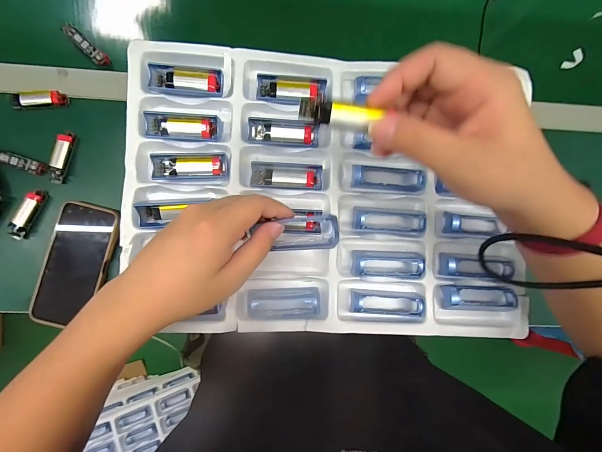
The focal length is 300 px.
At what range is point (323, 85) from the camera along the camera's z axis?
338 millimetres

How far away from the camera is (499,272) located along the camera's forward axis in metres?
0.356

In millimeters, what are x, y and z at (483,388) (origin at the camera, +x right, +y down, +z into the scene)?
(442, 394, 721)

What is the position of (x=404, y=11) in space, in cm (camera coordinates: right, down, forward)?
(17.9, -37.2, 51.5)

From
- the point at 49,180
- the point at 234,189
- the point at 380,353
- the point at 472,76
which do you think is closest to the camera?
the point at 472,76

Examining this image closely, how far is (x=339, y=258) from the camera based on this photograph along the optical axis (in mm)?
343

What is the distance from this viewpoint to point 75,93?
0.428 m

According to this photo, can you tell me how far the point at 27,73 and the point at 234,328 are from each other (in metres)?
0.449

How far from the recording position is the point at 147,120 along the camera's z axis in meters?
0.324

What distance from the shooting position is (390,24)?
531 millimetres

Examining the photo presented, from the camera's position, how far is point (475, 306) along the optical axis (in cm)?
33.1

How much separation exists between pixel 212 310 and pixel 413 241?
0.237m

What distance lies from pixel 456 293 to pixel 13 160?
1.899 ft

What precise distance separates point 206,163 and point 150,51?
136mm

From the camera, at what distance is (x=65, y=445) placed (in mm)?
245

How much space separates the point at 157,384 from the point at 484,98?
1135 millimetres

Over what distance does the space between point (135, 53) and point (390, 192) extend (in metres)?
0.319

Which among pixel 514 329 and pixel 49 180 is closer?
pixel 514 329

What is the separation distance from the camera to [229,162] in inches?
12.85

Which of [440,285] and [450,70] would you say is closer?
[450,70]

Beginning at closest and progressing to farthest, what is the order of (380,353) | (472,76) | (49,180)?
(472,76), (380,353), (49,180)

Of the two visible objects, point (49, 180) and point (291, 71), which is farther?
point (49, 180)

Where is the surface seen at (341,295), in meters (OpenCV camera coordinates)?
(0.047, 0.081, 0.345)
